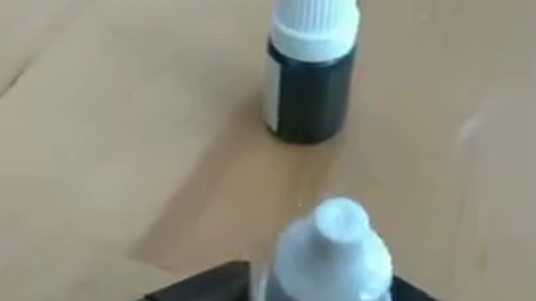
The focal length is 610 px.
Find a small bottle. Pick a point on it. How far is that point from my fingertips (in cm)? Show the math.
Where the fingertips would meet: pixel (311, 289), depth ≈ 10.9 cm
Small bottle: pixel (313, 23), depth ≈ 12.0 cm
Forward = object depth − fingertip depth = 12.0 − 10.9 = 1.1 cm
Right of the fingertips ≈ 0.1 cm
Down from the fingertips ≈ -5.1 cm
Straight-line distance = √(forward² + right² + down²) = √(1.1² + 0.1² + (-5.1)²) = 5.2 cm
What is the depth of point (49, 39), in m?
0.159
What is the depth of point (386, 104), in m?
0.145
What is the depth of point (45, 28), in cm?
16.2
